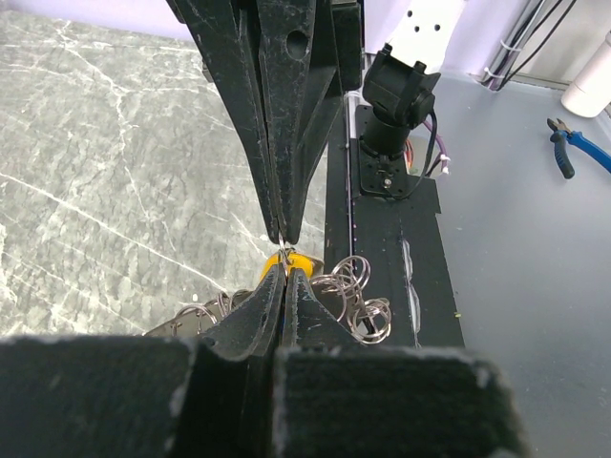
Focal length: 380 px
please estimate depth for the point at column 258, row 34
127 mm
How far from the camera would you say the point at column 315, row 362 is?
33 mm
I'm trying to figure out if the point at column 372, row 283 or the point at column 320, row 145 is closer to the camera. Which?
the point at column 320, row 145
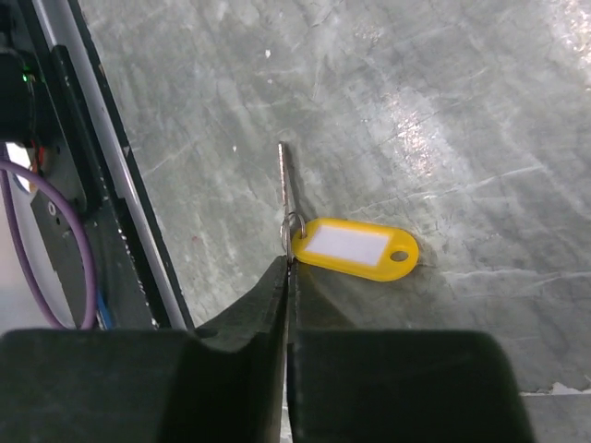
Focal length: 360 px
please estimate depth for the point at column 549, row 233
104 mm
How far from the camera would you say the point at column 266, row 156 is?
160 mm
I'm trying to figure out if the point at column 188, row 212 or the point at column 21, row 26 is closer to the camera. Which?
the point at column 188, row 212
